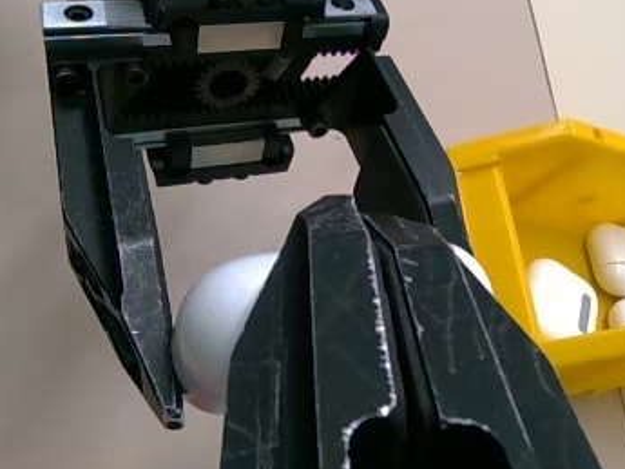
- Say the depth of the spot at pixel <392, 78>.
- ~15.9 cm.
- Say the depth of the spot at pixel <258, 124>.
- ~16.9 cm.
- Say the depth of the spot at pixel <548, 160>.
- ~34.4 cm.
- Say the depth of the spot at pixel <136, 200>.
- ~13.1 cm.
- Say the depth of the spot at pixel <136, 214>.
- ~13.0 cm.
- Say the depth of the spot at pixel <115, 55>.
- ~13.8 cm.
